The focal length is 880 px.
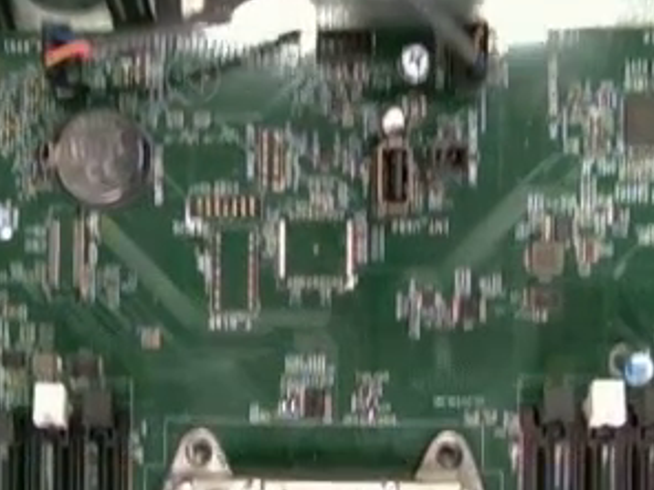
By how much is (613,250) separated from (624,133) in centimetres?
2.6

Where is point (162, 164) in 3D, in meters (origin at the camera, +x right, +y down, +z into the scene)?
(-0.038, -0.018, 0.198)

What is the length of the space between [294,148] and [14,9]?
82mm

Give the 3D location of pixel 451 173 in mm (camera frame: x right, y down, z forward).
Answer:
(27, -16, 196)

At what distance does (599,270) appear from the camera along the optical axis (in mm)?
199

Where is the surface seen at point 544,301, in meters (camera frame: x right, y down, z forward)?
(0.048, 0.013, 0.198)

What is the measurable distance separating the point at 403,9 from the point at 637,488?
0.12 meters

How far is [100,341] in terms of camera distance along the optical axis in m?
0.20

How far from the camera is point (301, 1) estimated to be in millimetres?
213

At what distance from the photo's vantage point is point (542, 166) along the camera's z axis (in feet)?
0.66

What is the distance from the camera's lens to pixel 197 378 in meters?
0.20

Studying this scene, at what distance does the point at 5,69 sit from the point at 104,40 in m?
0.03

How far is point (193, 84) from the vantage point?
199mm

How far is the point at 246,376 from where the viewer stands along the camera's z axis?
197 mm

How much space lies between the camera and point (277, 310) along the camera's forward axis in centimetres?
19.7

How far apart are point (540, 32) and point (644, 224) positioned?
49 mm

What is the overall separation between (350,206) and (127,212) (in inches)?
2.00

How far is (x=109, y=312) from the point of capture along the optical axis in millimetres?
197
